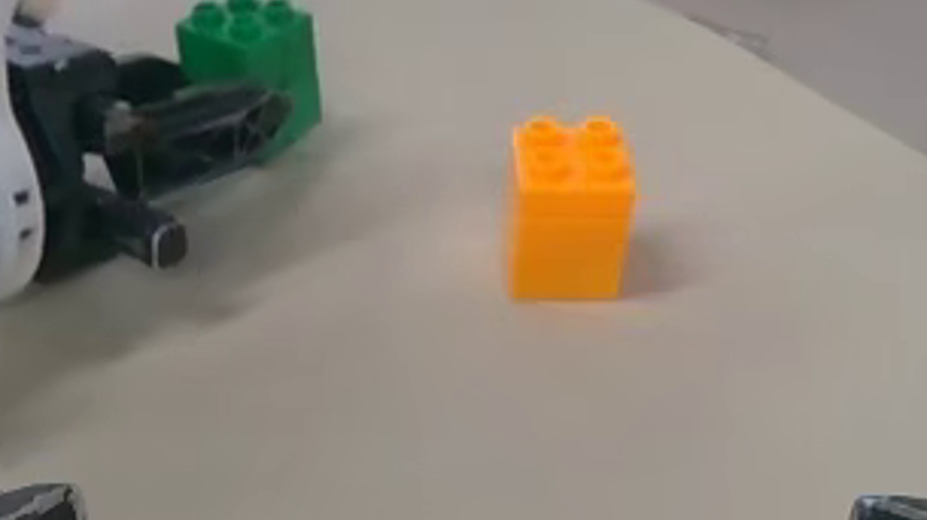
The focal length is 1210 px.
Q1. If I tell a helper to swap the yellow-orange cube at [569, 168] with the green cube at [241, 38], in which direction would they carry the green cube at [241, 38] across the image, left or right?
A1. Right

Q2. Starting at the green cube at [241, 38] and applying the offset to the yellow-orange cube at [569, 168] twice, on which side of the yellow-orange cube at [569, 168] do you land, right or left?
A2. Right

